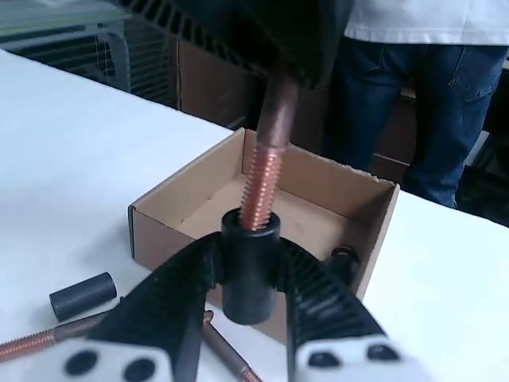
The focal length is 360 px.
[request] Which of the loose black sleeve and the cardboard box is at the greater distance from the camera?
[reply] cardboard box
[request] Can you tell whether the loose black sleeve is broader than 1.5 inches?
[reply] no
